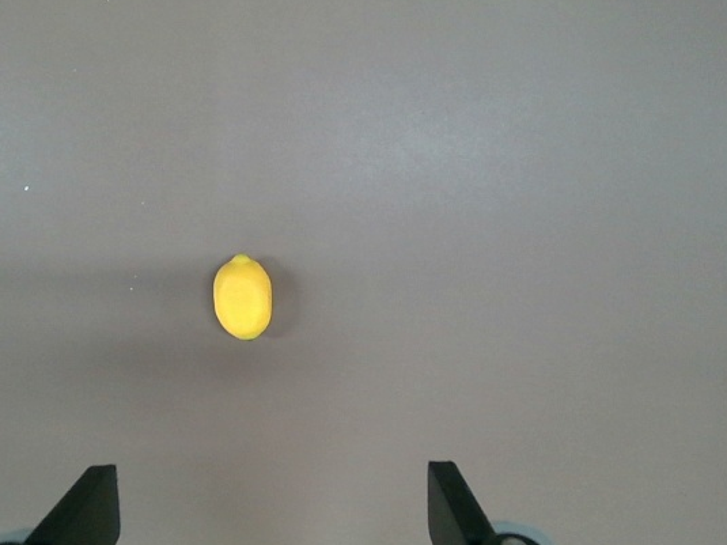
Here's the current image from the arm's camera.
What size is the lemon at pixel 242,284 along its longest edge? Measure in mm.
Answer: 88
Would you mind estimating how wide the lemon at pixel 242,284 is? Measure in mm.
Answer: 59
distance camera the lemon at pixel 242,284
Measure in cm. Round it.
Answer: 53
